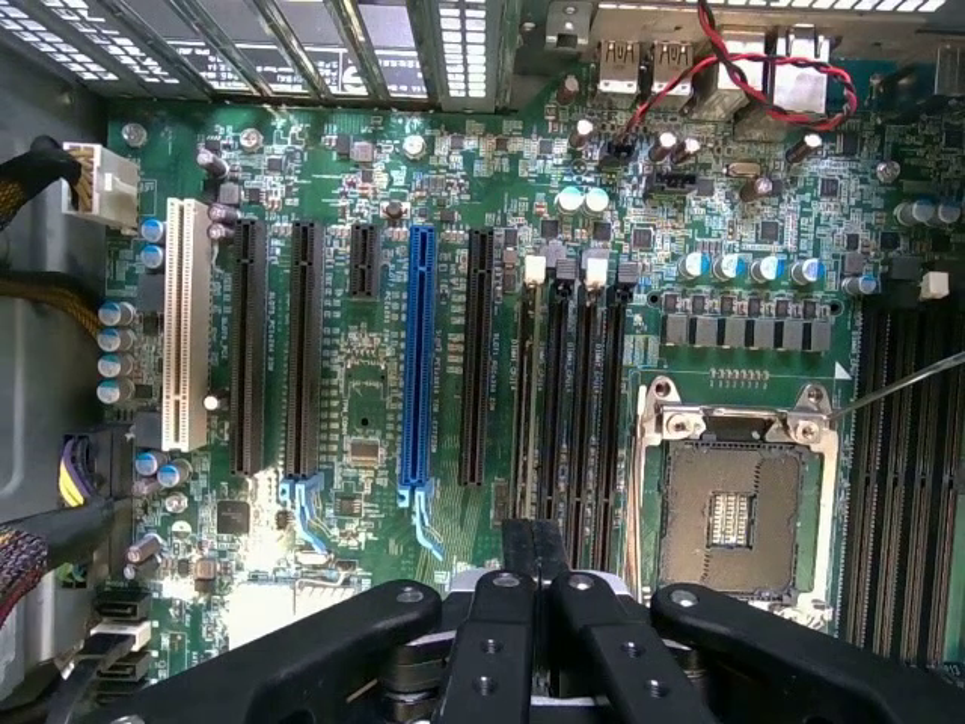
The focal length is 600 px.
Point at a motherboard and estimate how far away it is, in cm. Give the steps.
Location: (419, 331)
Opposite edges: (111, 388), (862, 338)
Span in the image = √((862 − 111)² + (388 − 338)²) = 753 px
Actual span ≈ 26.6 cm
Depth = focal length × actual span / span in the image = 600 × 26.6 / 753 = 21.2 cm
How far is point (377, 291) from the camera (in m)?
0.21
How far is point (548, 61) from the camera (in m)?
0.20
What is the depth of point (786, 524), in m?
0.21
